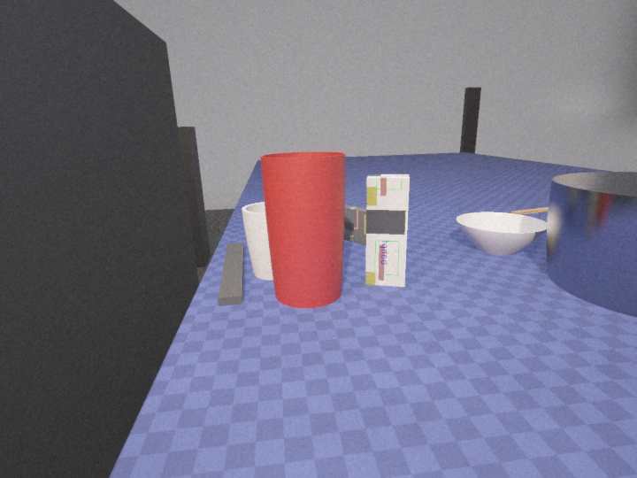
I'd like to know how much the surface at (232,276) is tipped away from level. 0°
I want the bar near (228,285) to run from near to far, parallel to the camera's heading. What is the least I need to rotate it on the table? 10°
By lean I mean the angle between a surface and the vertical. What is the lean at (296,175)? 0°
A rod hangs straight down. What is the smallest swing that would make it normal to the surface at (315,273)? 87°
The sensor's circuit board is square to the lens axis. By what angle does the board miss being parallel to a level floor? 73°
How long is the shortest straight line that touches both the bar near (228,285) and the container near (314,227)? 27 millimeters
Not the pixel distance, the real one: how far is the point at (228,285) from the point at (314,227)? 106 millimeters
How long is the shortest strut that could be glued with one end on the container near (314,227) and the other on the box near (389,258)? 21 millimeters
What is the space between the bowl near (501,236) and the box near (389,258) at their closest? 101 millimeters
